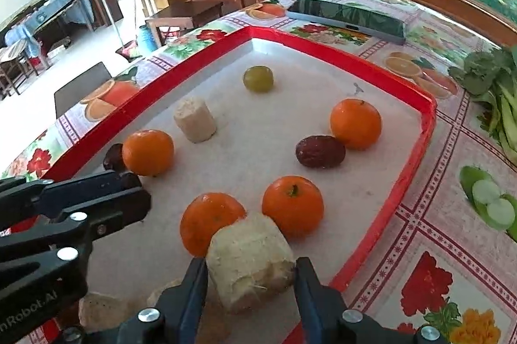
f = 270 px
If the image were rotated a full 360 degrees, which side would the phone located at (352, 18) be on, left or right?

right

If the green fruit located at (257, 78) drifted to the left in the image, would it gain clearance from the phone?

yes

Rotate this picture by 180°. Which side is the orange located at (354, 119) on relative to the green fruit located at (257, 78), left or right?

left

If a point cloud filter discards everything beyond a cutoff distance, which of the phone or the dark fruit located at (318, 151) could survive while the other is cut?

the dark fruit

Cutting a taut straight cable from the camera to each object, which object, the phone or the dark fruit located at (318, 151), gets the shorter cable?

the dark fruit

